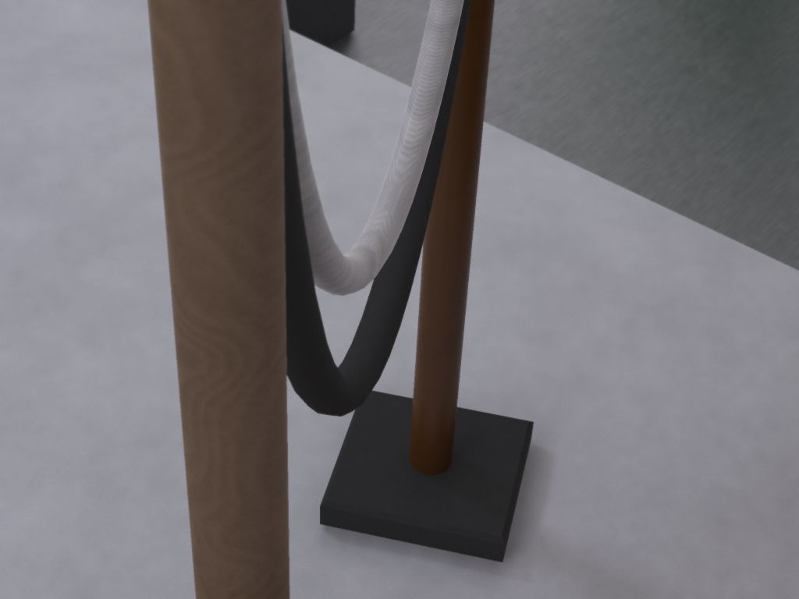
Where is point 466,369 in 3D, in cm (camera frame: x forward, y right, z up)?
(67.3, 3.1, -3.2)

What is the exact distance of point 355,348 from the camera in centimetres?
40.0

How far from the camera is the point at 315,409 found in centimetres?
34.9

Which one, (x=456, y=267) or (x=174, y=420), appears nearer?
(x=456, y=267)

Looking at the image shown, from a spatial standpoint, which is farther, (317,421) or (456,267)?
(317,421)

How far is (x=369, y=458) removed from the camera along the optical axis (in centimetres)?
60.9

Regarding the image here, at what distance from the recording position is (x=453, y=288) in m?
0.538

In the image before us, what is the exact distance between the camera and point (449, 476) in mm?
604

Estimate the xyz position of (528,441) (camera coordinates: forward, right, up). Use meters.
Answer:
(0.623, 0.054, -0.060)

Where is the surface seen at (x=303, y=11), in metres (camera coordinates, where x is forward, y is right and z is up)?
(2.231, -0.144, 0.434)

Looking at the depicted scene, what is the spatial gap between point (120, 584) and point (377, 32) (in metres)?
1.842

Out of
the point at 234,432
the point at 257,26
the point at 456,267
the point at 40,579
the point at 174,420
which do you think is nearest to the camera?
the point at 257,26

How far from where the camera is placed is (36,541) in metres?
0.589

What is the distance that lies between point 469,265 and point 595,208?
0.245 metres

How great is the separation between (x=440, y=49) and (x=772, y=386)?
1.034 feet

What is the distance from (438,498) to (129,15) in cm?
43.0

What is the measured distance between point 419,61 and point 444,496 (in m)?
0.226

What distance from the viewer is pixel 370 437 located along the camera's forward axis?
2.029 feet

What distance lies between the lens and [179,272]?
240 millimetres

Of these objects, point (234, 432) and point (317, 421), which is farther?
point (317, 421)

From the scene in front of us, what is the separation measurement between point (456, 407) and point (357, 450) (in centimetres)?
5.2

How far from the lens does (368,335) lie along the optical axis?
1.329 feet

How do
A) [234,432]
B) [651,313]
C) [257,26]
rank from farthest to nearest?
[651,313], [234,432], [257,26]
